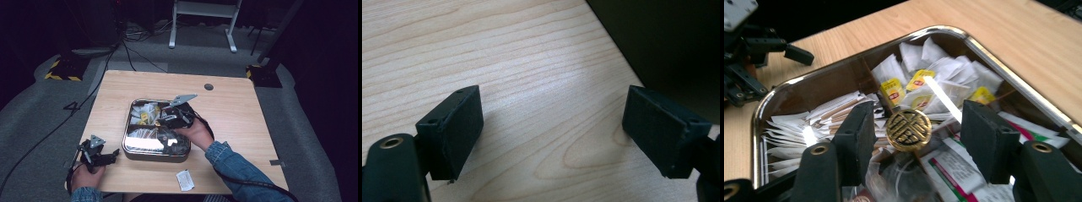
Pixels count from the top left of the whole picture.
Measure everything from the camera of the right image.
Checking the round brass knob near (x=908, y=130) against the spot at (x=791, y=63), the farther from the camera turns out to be the spot at (x=791, y=63).
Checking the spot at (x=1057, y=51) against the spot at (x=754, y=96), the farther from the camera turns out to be the spot at (x=1057, y=51).
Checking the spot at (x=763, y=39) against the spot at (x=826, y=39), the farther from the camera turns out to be the spot at (x=826, y=39).
